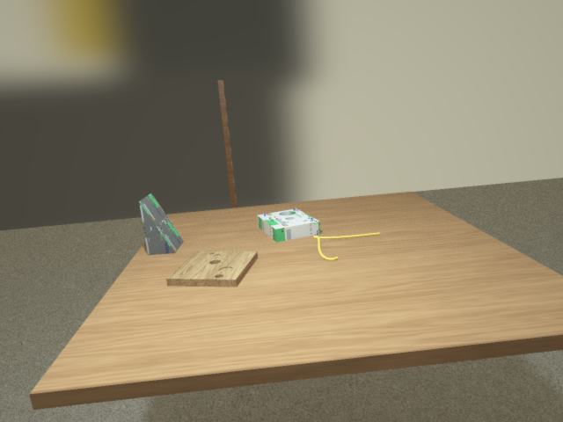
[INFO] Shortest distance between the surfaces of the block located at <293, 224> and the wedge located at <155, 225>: 9.2 inches
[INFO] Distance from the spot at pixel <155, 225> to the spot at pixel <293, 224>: 14.8 inches
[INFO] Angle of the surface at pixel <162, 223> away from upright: 26°
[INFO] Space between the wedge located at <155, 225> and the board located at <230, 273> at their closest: 3.5 inches
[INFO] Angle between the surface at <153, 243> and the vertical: 0°
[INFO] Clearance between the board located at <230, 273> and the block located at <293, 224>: 4.9 inches
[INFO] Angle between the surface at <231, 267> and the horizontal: 4°
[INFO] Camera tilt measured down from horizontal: 14°
